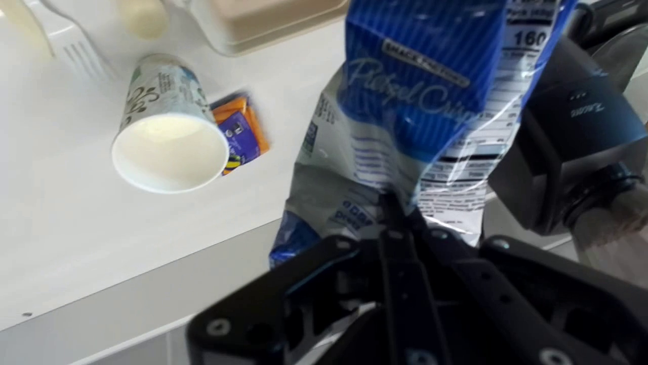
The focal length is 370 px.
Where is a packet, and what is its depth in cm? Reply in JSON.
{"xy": [426, 93], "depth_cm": 12.0}
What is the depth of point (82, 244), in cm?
50.9
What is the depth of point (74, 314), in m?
0.58
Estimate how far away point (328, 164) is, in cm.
15.4
